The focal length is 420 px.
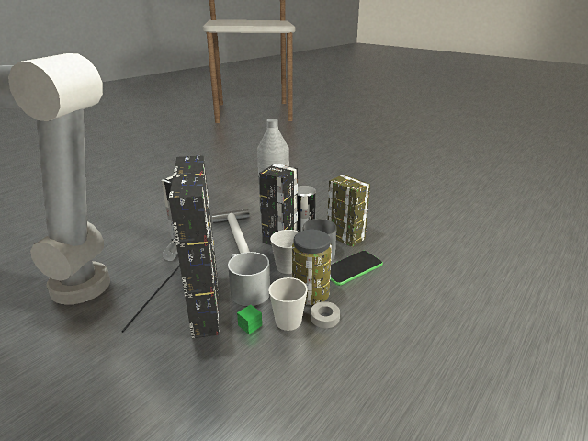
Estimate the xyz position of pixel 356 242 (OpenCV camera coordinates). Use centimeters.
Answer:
(17.5, 6.0, 114.5)

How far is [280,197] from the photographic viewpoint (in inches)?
41.55

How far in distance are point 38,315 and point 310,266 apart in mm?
591

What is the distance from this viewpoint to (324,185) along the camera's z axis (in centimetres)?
149.7

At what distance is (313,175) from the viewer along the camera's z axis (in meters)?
1.570

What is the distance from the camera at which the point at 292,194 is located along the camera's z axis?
1.091 metres

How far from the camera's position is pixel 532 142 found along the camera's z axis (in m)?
1.917

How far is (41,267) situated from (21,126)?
155.3cm

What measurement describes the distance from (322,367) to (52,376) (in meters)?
0.490

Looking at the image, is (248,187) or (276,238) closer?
(276,238)

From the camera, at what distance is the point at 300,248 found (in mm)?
863

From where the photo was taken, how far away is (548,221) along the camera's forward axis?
1.257 metres

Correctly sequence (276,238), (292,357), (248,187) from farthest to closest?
(248,187)
(276,238)
(292,357)

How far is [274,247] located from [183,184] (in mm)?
327

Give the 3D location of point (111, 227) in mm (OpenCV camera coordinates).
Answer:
(-532, 20, 1236)

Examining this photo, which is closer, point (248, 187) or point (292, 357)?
point (292, 357)

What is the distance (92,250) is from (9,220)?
52.4 cm

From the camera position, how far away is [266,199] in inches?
42.56

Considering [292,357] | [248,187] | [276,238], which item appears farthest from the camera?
[248,187]

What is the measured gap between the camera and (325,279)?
90.4 cm

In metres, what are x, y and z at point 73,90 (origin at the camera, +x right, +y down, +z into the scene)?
(-0.371, -0.218, 0.713)

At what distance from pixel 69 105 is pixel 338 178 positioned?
2.122 ft
